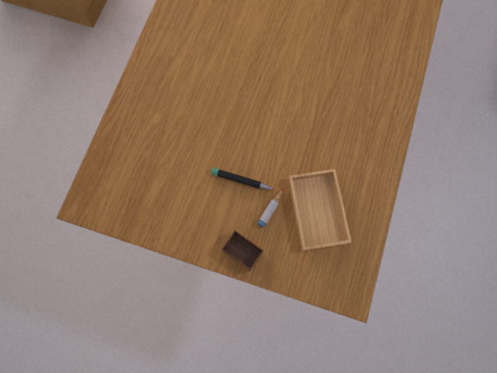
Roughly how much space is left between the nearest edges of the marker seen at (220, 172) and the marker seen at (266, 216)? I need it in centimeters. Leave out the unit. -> 0.7
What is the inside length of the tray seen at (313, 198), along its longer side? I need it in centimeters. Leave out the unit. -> 14.3
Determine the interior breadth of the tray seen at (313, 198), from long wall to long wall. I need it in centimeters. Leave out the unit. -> 8.6
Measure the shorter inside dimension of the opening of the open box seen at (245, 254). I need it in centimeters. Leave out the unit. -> 4.1
